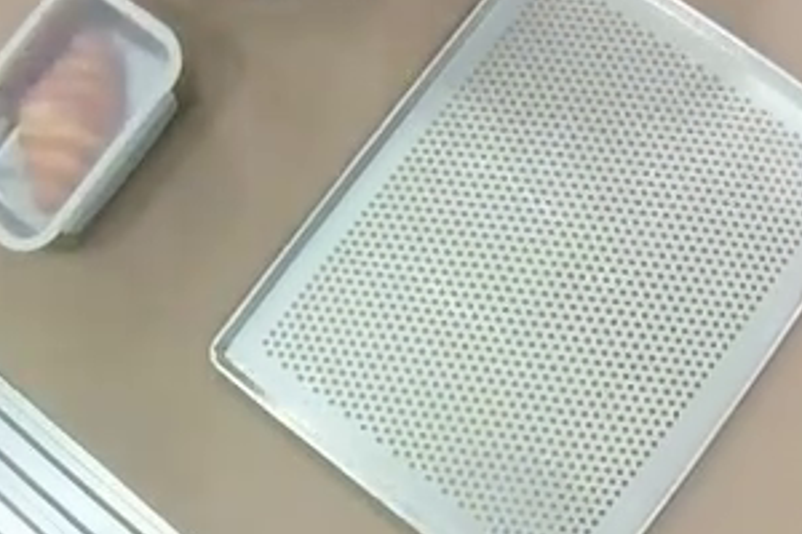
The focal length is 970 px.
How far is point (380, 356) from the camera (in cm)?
65.5
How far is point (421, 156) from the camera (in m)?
0.669
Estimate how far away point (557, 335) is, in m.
0.636
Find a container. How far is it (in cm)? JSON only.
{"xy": [76, 102], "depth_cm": 70.4}
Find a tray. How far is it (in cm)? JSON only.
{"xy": [568, 252], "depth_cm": 64.2}
